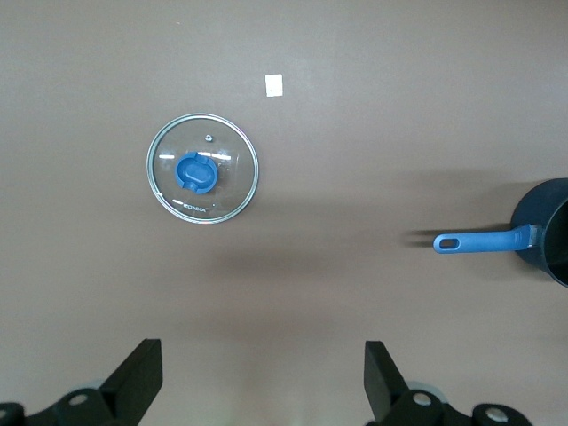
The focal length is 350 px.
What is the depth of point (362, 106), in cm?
52.4
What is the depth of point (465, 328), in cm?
62.3
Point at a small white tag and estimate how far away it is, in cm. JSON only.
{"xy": [275, 79], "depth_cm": 50.9}
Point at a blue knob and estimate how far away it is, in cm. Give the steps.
Position in the image: (196, 169)
Edges: (176, 164), (216, 181)
Apparent size = sqrt((216 - 176)^2 + (181 - 164)^2) = 43 px
Physical size: about 6.1 cm
Depth = focal length * physical size / apparent size = 350 * 6.1 / 43 = 49.7 cm
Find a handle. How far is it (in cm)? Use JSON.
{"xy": [519, 239], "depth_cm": 50.6}
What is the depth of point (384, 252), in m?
0.583
